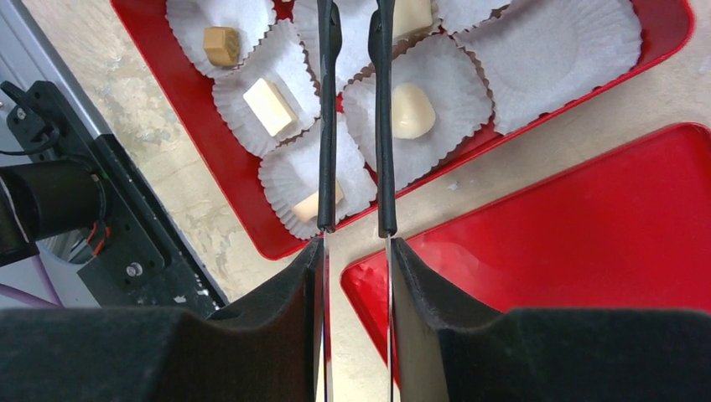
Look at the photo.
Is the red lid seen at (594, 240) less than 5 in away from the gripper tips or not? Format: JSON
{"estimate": false}
